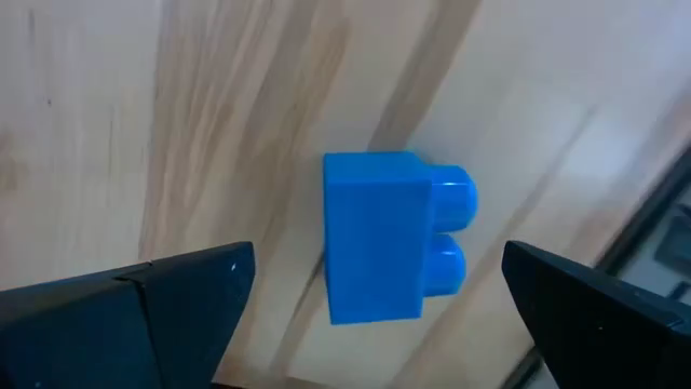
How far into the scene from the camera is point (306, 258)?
16.8cm

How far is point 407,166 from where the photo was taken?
133mm

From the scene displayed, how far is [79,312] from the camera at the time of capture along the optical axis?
1.88 inches

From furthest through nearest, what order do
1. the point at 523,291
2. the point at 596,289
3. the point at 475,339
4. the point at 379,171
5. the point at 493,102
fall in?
the point at 475,339, the point at 493,102, the point at 379,171, the point at 523,291, the point at 596,289

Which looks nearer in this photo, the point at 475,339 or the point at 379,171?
the point at 379,171

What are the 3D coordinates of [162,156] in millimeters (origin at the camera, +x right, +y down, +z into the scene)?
(-75, -17, 139)

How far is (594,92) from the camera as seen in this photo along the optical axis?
0.151 metres

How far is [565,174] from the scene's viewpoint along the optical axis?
0.167m

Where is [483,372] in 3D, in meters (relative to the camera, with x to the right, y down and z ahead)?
(0.085, 0.111, 0.220)

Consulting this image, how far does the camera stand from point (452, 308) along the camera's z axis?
0.635ft

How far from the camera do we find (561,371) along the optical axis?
8.3 centimetres

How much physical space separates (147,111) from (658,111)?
0.221 metres

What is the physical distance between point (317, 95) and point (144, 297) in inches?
3.87

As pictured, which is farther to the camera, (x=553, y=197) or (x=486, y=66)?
(x=553, y=197)

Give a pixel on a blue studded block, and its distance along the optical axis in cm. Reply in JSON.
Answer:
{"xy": [377, 233], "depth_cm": 12.8}

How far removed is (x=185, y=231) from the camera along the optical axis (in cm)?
15.4

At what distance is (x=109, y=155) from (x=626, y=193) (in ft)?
0.788

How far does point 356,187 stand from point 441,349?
5.37 inches
